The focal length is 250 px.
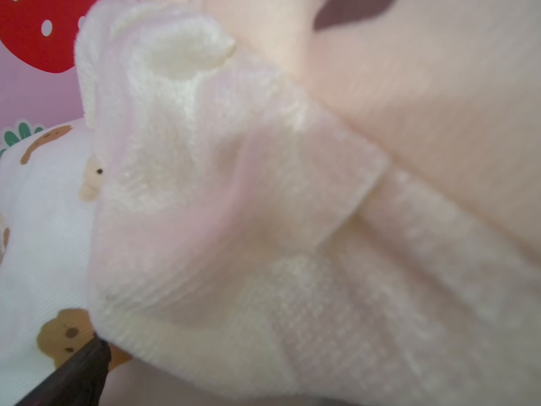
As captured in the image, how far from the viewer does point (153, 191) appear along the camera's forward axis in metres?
0.058

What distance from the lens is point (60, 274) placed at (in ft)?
0.309

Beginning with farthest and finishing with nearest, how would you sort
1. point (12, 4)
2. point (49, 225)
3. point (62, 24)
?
point (62, 24) > point (12, 4) > point (49, 225)

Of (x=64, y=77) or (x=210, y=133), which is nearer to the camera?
(x=210, y=133)

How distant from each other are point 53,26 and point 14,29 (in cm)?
3.6

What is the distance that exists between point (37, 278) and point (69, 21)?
27.1 centimetres

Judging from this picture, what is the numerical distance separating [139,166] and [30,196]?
0.098m

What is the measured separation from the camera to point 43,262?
3.75 inches

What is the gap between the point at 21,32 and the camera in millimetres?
194

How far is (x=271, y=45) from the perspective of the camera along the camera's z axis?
57mm

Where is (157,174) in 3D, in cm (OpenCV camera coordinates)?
(-2.8, -0.6, 5.7)

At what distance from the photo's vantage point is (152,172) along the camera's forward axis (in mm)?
57

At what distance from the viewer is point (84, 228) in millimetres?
98

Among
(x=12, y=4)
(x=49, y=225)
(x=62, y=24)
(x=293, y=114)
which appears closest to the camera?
(x=293, y=114)

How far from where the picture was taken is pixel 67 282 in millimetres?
94

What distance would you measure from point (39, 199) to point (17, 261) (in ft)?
0.092

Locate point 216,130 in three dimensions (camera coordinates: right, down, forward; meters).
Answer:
(-0.013, -0.015, 0.054)

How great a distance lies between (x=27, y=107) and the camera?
0.685ft

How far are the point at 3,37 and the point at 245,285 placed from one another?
30.1 centimetres

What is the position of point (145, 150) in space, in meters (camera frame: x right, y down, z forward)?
(-0.030, -0.012, 0.055)

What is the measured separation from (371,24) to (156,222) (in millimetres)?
61

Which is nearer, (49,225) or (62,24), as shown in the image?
(49,225)

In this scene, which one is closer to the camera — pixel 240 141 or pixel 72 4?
pixel 240 141
